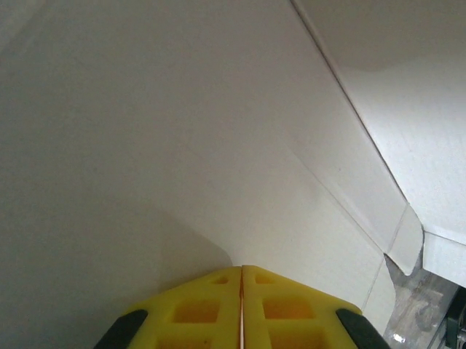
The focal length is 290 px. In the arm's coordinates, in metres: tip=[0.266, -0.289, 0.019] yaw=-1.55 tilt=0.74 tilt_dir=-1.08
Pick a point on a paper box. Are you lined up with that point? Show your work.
Paper box: pixel (181, 131)
Going straight down, the gripper lands at: (231, 276)
Error right in the picture ≈ -0.019 m
Error up in the picture ≈ 0.048 m
Picture right, in the arm's axes = (cos(yaw), sin(yaw)) = (cos(-1.55), sin(-1.55)) = (0.021, -1.000)
Picture up, in the arm's axes = (-sin(yaw), cos(yaw)) = (1.000, 0.021)
Move = error right × picture right + error up × picture up = -0.019 × (0.021, -1.000) + 0.048 × (1.000, 0.021) = (0.048, 0.020) m
Target = tip + move = (0.266, -0.289) + (0.048, 0.020) = (0.314, -0.269) m
Distance to move = √(0.048² + 0.020²) = 0.052 m
Lined up (within 0.02 m)? 0.052 ≥ 0.02, so no
